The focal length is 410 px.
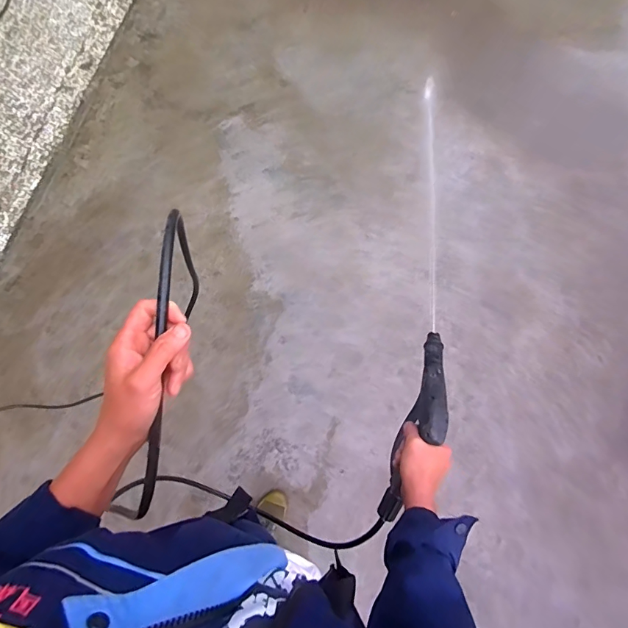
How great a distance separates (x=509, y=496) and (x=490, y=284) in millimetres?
812

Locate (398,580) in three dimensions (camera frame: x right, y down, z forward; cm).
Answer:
(10.0, 31.3, 48.7)

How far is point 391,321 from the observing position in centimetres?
169.8

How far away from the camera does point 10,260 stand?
1.709m

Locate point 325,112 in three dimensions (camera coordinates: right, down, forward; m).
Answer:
(0.059, -1.043, 2.151)

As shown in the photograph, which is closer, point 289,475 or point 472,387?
point 289,475

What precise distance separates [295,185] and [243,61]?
0.871 m

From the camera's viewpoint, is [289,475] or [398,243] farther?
[398,243]

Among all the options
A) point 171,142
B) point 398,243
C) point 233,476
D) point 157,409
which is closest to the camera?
point 157,409

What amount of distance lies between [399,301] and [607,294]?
113.5 centimetres

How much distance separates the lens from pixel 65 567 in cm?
25.6

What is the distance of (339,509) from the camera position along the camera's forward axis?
4.783 feet

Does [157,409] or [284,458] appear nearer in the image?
[157,409]

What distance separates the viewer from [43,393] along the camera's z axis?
5.371 ft

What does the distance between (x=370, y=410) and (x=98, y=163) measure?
1648 mm

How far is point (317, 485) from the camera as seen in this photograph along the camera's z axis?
1485 mm

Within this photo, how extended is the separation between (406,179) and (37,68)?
6.353ft

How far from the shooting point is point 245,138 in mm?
2002

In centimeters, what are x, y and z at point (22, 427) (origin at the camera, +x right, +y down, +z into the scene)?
(-107.6, 41.9, 153.1)

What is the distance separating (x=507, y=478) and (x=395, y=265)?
92.7 cm

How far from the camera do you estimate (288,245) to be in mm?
1775

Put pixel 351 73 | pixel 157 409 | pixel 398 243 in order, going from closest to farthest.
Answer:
pixel 157 409
pixel 398 243
pixel 351 73

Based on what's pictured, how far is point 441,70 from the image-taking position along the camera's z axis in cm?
232.3
